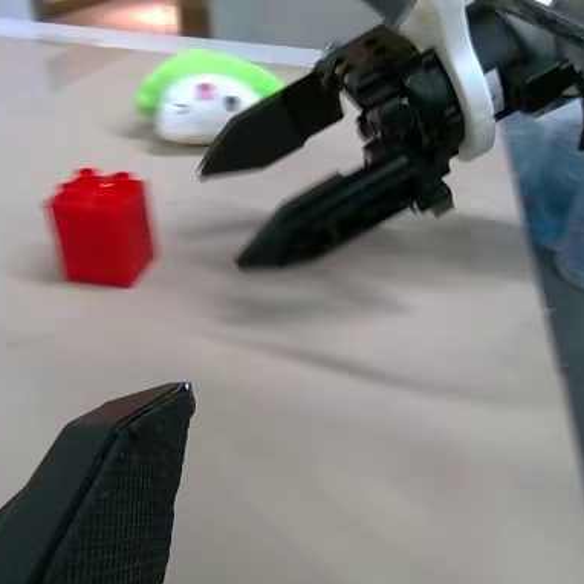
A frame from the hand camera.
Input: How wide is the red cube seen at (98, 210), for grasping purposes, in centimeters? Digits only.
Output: 3.6
